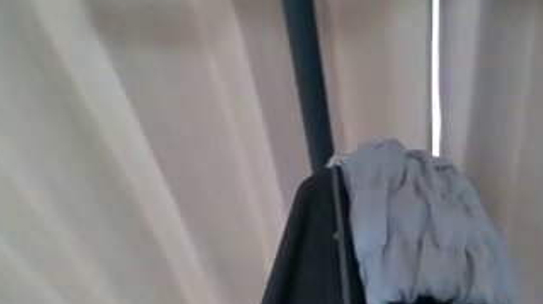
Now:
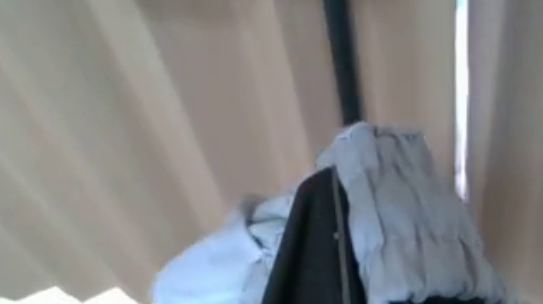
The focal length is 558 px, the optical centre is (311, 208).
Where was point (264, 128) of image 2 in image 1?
[233, 158]
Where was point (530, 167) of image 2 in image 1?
[504, 195]
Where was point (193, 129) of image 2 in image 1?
[158, 160]
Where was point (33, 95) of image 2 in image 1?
out of view
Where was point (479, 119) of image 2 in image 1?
[453, 150]
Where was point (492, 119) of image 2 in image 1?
[467, 149]
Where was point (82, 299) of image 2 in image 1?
out of view
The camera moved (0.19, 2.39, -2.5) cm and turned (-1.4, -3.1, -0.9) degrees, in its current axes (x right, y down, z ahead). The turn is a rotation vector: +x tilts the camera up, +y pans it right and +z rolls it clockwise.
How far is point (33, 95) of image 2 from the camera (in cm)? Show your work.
Match in image 1: out of view, so can't triangulate
Estimated depth ~ 77.9 cm
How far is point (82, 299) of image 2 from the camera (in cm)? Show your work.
Match in image 1: out of view, so can't triangulate
Estimated depth ~ 132.5 cm
